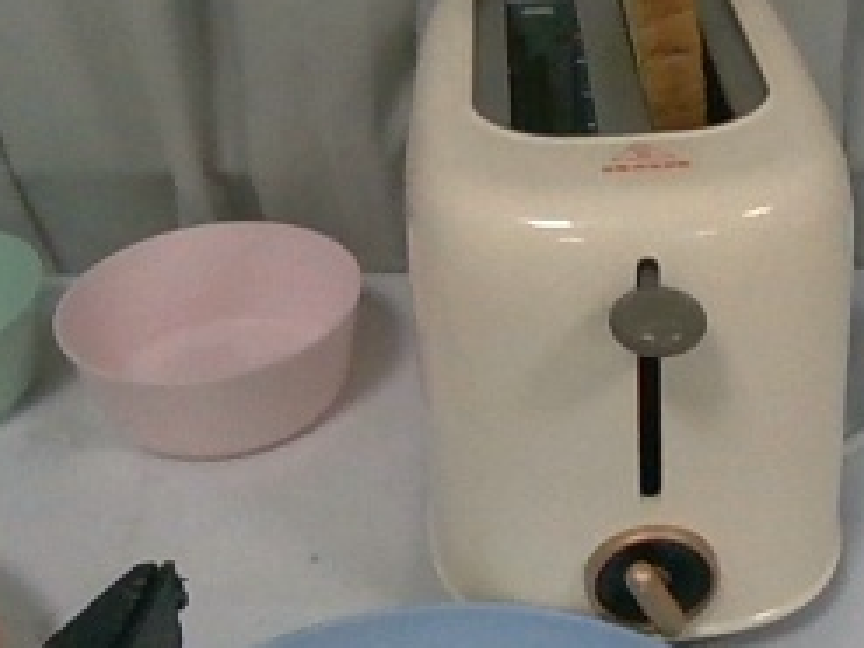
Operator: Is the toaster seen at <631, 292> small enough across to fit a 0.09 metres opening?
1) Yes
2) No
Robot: 2
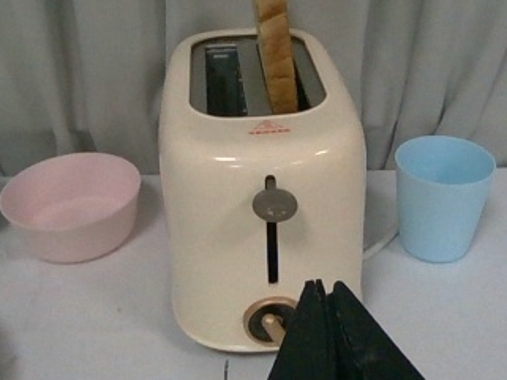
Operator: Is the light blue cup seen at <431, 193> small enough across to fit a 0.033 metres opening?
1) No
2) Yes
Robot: 1
